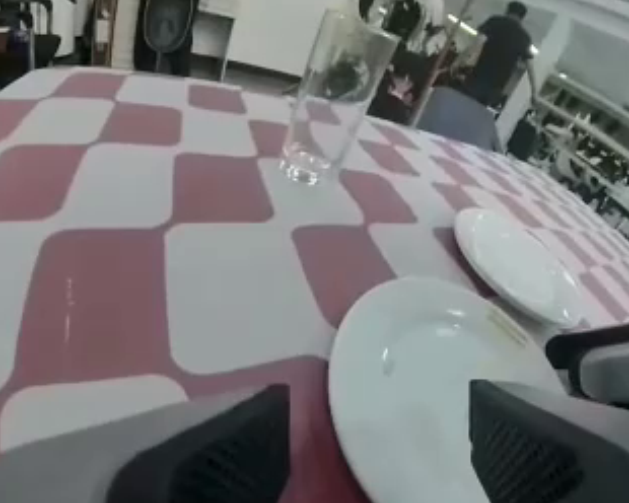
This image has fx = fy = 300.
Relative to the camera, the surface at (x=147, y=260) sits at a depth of 0.152 m.
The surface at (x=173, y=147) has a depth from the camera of 0.234 m.
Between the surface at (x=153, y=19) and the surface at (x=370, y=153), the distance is 2.160 m.
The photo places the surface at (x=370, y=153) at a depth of 0.354 m.
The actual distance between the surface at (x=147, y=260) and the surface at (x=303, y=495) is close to 0.127 m.
